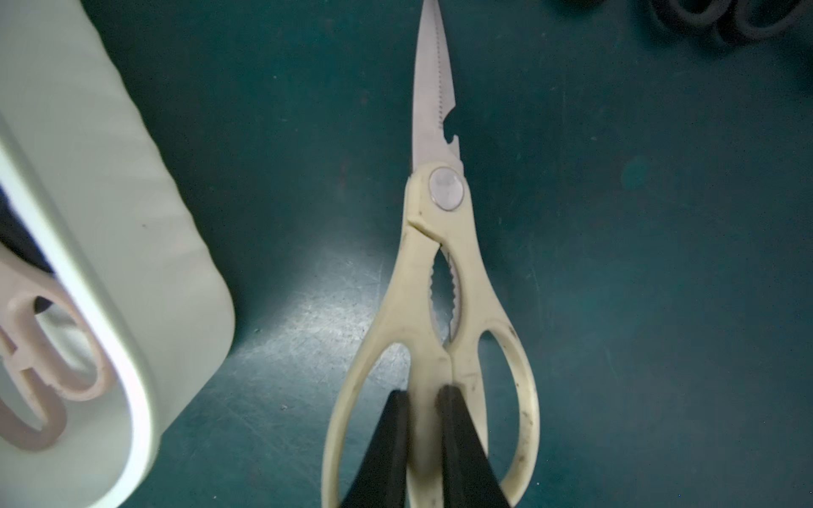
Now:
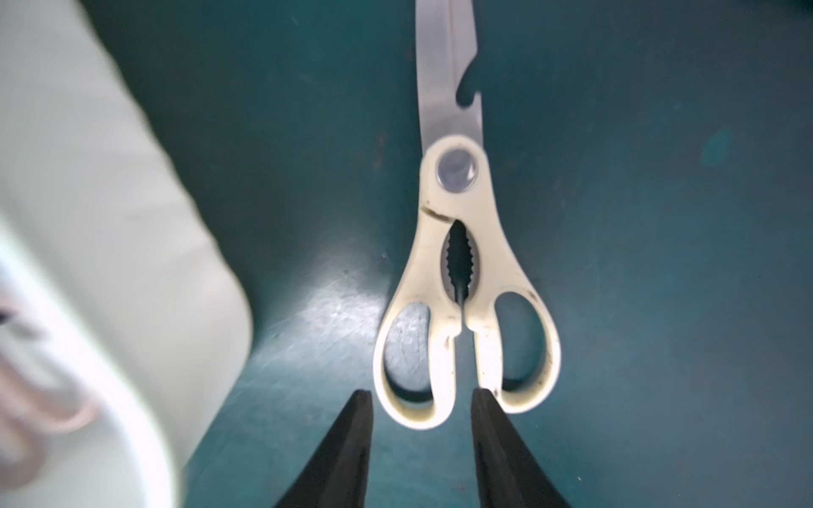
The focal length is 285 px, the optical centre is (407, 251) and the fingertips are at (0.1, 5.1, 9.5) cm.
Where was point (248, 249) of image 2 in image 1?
[234, 254]
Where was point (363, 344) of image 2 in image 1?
[330, 341]
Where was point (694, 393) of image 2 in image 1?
[646, 402]
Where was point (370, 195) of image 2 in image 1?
[336, 212]
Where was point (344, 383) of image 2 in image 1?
[314, 376]
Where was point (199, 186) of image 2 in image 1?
[192, 196]
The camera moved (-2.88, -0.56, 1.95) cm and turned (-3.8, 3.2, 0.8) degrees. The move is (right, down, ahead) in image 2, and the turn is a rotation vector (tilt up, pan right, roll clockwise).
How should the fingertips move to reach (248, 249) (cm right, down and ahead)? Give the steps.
In image 1: (234, 254)
Lens distortion: small
With the camera's turn undone = (234, 254) rotated by (3.8, -3.2, -0.8) degrees = (211, 237)
Parallax in x = 211 − 248 = -37 px
Pixels from centre = 211 − 407 = -196 px
Depth = (focal length × move right − pixels from centre × move ahead) ÷ parallax = (285 × (-2.88) − (-196) × 1.95) ÷ (-37) = (-820.8 − (-382.2)) ÷ (-37) = -438.6 ÷ (-37) = 11.9 cm
Right of the camera = (x − centre x) × depth ÷ focal length = (248 − 407) × 11.9 ÷ 285 = -6.6 cm
Down from the camera = (y − centre y) × depth ÷ focal length = (249 − 251) × 11.9 ÷ 285 = -0.1 cm
From the fingertips = (right, down, depth) − fingertips = (-6.6, -0.1, 11.9) − (0.1, 5.1, 9.5) = (-6.7, -5.2, 2.4) cm
Between the fingers? no
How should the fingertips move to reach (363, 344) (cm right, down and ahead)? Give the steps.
In image 1: (330, 341)
Lens distortion: small
With the camera's turn undone = (330, 341) rotated by (3.8, -3.2, -0.8) degrees = (315, 323)
Parallax in x = 315 − 363 = -48 px
Pixels from centre = 315 − 407 = -92 px
Depth = (focal length × move right − pixels from centre × move ahead) ÷ parallax = (285 × (-2.88) − (-92) × 1.95) ÷ (-48) = (-820.8 − (-179.4)) ÷ (-48) = -641.4 ÷ (-48) = 13.4 cm
Right of the camera ≈ -2.1 cm
Down from the camera ≈ 4.1 cm
From the fingertips = (right, down, depth) − fingertips = (-2.1, 4.1, 13.4) − (0.1, 5.1, 9.5) = (-2.2, -1.0, 3.9) cm
Between the fingers? no
